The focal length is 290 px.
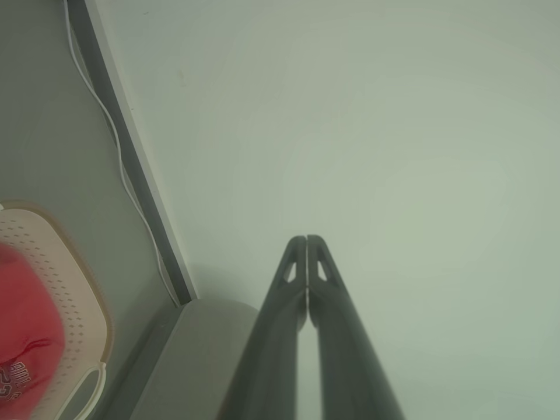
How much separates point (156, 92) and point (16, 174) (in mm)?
329

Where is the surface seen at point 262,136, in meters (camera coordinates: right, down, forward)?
(-0.039, -0.180, 0.711)

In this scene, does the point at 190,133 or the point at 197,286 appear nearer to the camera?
the point at 190,133

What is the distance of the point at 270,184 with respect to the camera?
76.6cm

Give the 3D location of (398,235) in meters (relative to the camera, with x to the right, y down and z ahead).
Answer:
(0.332, 0.070, 0.768)

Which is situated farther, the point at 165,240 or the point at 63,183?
the point at 165,240

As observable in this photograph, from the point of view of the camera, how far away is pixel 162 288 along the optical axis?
91.8 centimetres

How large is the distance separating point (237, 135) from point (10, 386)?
1.965ft

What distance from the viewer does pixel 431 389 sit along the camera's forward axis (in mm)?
1027

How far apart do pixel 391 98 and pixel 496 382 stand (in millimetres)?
1121

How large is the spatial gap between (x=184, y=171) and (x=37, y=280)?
42.0cm

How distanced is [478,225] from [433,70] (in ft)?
1.382

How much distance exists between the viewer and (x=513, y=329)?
0.842m

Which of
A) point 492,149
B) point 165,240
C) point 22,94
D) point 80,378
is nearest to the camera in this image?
point 80,378

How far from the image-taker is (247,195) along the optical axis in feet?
2.598

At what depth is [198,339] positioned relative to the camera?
0.724 metres

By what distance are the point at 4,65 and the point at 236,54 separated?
0.403 meters

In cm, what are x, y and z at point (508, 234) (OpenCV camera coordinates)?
(62.8, 6.5, 70.7)

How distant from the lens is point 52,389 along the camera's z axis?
1.409ft

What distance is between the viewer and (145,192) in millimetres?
829

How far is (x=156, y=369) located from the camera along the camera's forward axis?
2.168ft

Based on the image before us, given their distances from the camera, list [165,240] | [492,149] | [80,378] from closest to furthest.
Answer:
[80,378], [492,149], [165,240]
